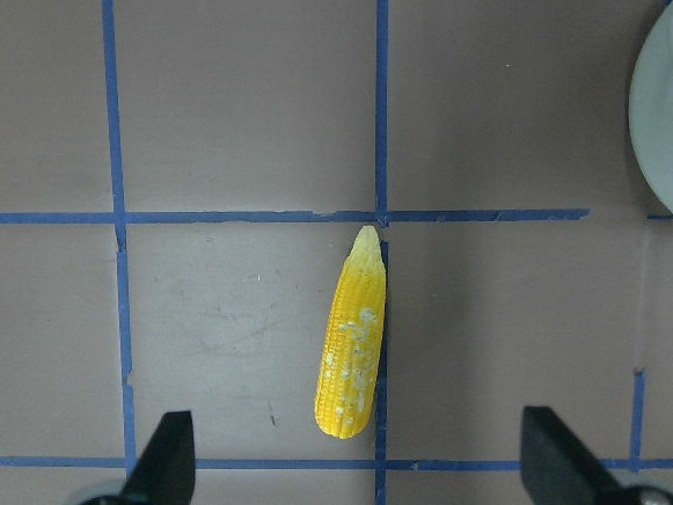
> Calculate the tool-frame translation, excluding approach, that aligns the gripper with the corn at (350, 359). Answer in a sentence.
In the tool frame, pointing the fingers straight at the corn at (350, 359) calls for a shift of 18 mm to the right and 86 mm down.
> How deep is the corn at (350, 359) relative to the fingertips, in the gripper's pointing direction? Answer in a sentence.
The approach-axis offset between the TCP and the corn at (350, 359) is 287 mm.
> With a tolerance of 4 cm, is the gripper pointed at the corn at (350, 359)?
No.
